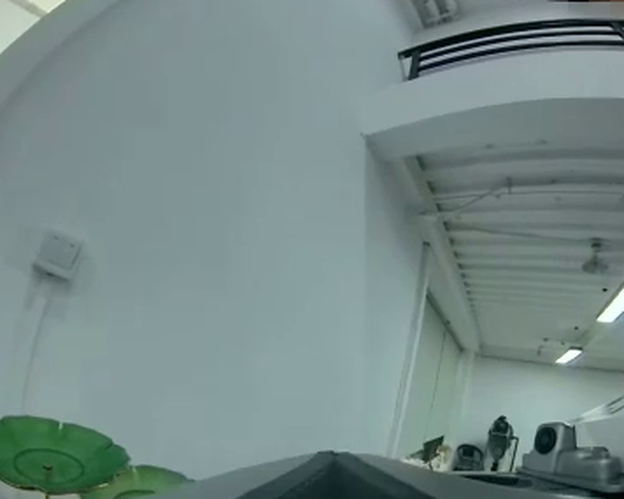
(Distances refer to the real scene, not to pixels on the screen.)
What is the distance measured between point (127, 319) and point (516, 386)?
575.3 centimetres

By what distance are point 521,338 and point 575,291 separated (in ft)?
6.481

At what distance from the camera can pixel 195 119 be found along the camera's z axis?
28.26 inches

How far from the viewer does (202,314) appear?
668 millimetres

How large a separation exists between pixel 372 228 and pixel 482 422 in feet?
15.820

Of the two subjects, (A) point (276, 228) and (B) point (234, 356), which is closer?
(B) point (234, 356)

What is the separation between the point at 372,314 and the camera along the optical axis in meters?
1.363

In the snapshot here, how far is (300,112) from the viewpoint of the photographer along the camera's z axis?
1059 millimetres

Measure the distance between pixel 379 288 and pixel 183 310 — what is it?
1086 millimetres

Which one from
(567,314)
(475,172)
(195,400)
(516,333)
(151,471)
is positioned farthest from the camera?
(516,333)

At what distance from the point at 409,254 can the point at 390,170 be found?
59.8 cm

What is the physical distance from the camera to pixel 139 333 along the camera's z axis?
53.9 cm

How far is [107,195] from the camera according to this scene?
53.4 centimetres

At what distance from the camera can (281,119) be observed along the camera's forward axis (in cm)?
97.4

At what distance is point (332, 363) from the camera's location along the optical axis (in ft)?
3.479

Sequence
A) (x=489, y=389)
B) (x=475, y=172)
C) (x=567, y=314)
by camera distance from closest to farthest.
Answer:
1. (x=475, y=172)
2. (x=567, y=314)
3. (x=489, y=389)

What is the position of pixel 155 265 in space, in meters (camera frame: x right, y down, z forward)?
(-0.375, 0.023, 0.597)

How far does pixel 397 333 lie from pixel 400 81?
1.945 m

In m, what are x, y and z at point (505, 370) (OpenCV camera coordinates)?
(3.732, 2.118, 3.927)

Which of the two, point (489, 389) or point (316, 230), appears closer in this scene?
point (316, 230)

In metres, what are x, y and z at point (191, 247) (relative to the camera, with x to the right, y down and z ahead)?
(-0.312, -0.014, 0.676)

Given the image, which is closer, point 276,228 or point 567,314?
point 276,228

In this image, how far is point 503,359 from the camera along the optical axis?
4.052 m
